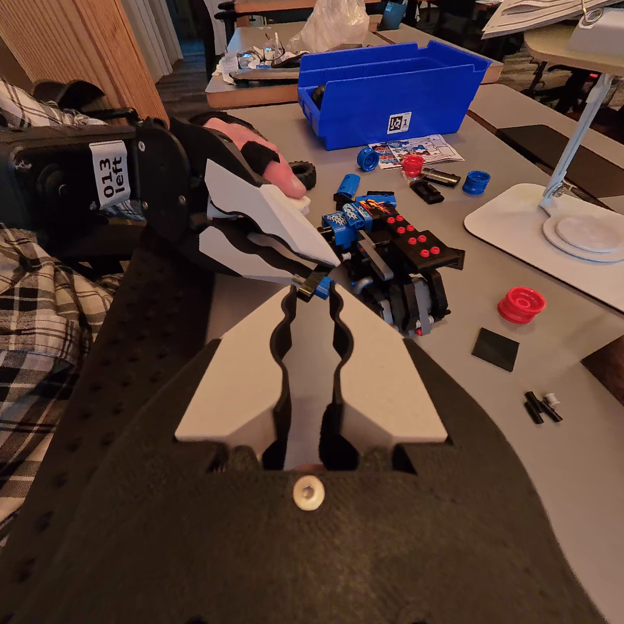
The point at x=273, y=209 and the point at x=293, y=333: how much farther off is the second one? Approximately 4.0 inches.
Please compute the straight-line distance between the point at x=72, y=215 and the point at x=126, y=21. Estimated: 29.3 inches.
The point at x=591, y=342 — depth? The depth is 9.2 inches.
